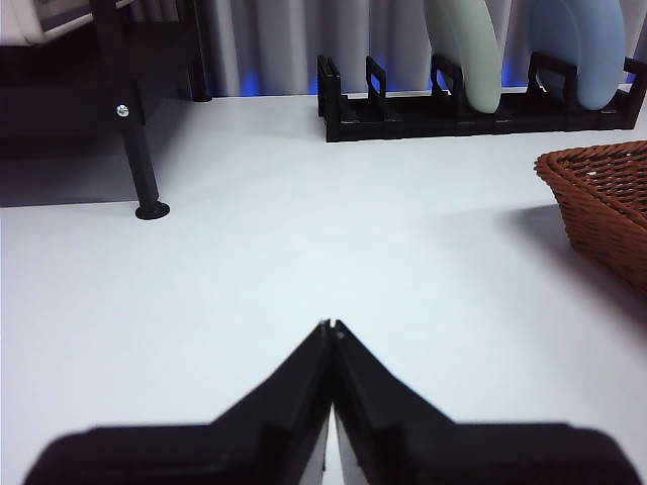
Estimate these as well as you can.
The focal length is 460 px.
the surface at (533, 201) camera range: 438 millimetres.
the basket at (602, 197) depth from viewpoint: 299 millimetres.
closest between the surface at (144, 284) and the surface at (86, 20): The surface at (144, 284).
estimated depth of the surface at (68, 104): 341 millimetres.
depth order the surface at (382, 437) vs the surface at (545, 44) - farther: The surface at (545, 44).
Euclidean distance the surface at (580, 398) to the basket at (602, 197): 131 millimetres.
